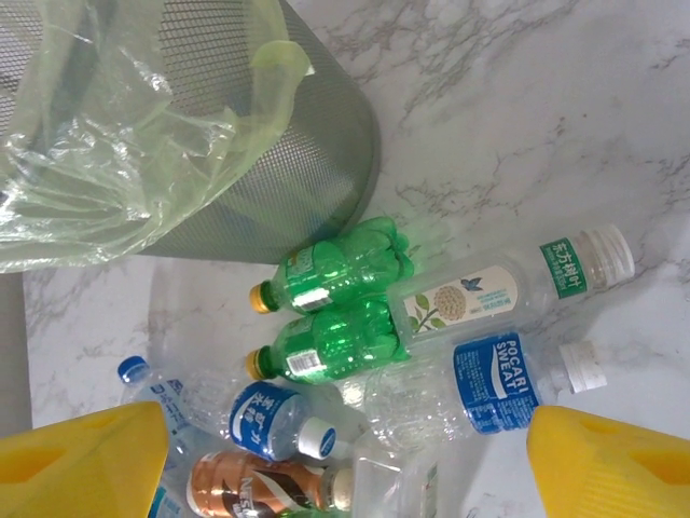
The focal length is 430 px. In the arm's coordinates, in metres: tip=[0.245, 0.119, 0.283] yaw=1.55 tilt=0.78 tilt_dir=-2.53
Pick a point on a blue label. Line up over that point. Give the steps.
Blue label: at (494, 383)
Where the gripper would land: (516, 368)
Error right in the picture: about -0.014 m
Error up in the picture: about -0.010 m
Picture right, in the arm's axes = (cos(yaw), sin(yaw)) = (cos(1.55), sin(1.55)) = (0.021, 1.000)
Picture up, in the arm's axes = (-sin(yaw), cos(yaw)) = (-1.000, 0.021)
Move = error right * picture right + error up * picture up = -0.014 * (0.021, 1.000) + (-0.010) * (-1.000, 0.021) = (0.010, -0.014) m
Target = tip + move = (0.245, 0.119) + (0.010, -0.014) = (0.255, 0.105) m
Length of the move = sqrt(0.010^2 + (-0.014)^2) = 0.017 m
Lined up before moving (within 0.02 m)? 0.017 < 0.02, so yes
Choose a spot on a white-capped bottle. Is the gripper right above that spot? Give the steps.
White-capped bottle: at (497, 288)
Where the gripper would land: (516, 368)
Error right in the picture: about -0.009 m
Error up in the picture: about 0.052 m
Picture right, in the arm's axes = (cos(yaw), sin(yaw)) = (cos(1.55), sin(1.55)) = (0.021, 1.000)
Picture up, in the arm's axes = (-sin(yaw), cos(yaw)) = (-1.000, 0.021)
Move = error right * picture right + error up * picture up = -0.009 * (0.021, 1.000) + 0.052 * (-1.000, 0.021) = (-0.052, -0.008) m
Target = tip + move = (0.245, 0.119) + (-0.052, -0.008) = (0.193, 0.111) m
Length of the move = sqrt((-0.052)^2 + (-0.008)^2) = 0.053 m
Lined up (within 0.02 m)? 0.053 >= 0.02, so no
